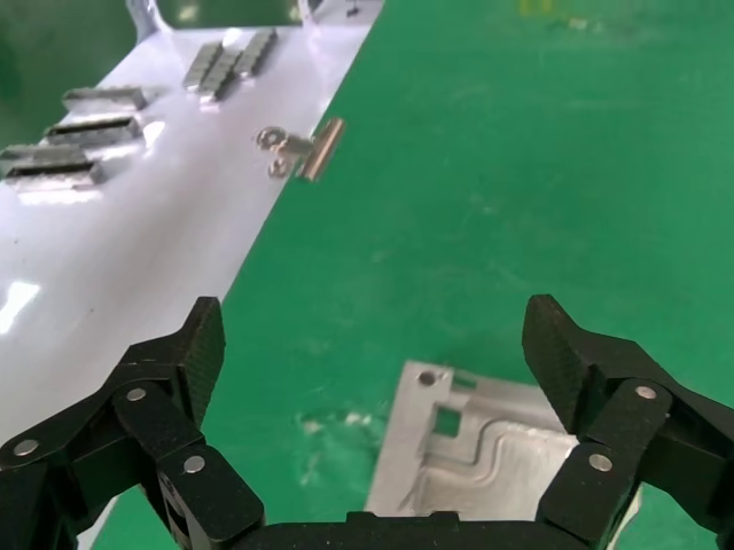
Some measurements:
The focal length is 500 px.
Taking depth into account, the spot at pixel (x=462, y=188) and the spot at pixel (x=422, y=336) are 4 inches apart.
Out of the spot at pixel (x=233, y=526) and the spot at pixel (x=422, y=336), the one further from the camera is the spot at pixel (x=422, y=336).
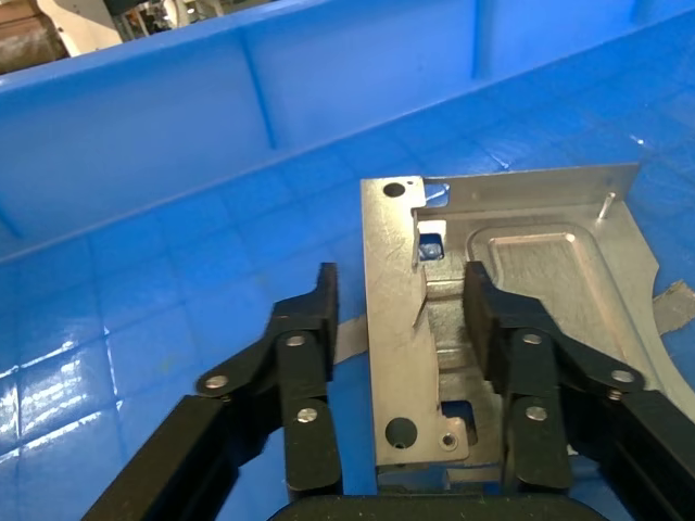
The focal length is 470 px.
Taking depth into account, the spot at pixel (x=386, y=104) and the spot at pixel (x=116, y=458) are 10 inches apart.
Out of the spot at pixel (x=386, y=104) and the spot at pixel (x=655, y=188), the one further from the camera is the spot at pixel (x=386, y=104).
